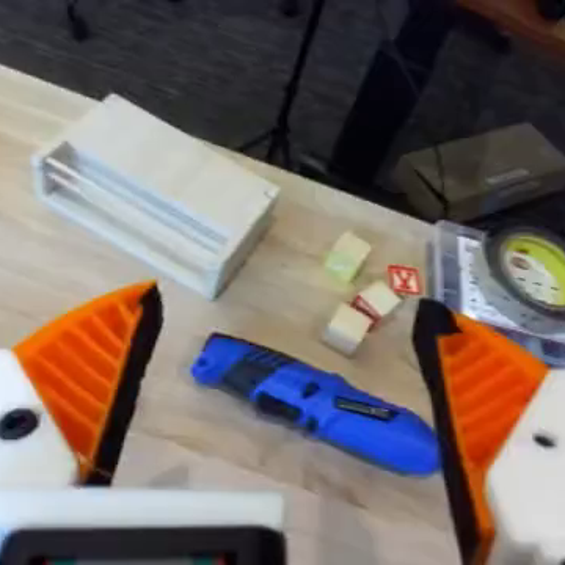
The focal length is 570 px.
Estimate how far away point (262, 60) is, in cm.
218.9
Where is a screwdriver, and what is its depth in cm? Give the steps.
Location: (316, 404)
Endpoints: (307, 434), (335, 374)
Apparent span = √((335 - 307)² + (434 - 374)²) = 66 px
Real span ≈ 4.9 cm
Distance = focal length × real span / apparent span = 570 × 4.9 / 66 = 42.3 cm
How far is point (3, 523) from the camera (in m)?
0.102
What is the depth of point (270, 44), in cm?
225.9
